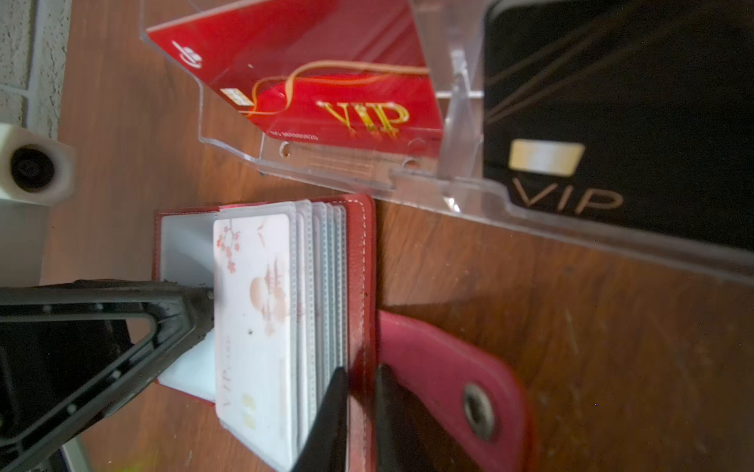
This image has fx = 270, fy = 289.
With 12 o'clock as straight ahead, which is closer to the direction of the blossom-printed white card at pixel (255, 266) for a viewer at the camera looking where it looks: 9 o'clock or 3 o'clock?
(1) 3 o'clock
(2) 9 o'clock
=> 2
If the blossom-printed white card at pixel (255, 266) were pushed a little toward the right edge of the frame, would it get farther from the centre?
(1) yes
(2) no
=> 2
With fake shallow focus locked on the nearest part of the scene, which of the blossom-printed white card at pixel (255, 266) or the red VIP card at pixel (320, 69) would look softer?
(1) the blossom-printed white card
(2) the red VIP card
=> 1
A helper must lay a rope straight from the camera to one object. Which requires the longest rope, the red VIP card at pixel (320, 69) or the blossom-printed white card at pixel (255, 266)?
(1) the red VIP card
(2) the blossom-printed white card
=> 2
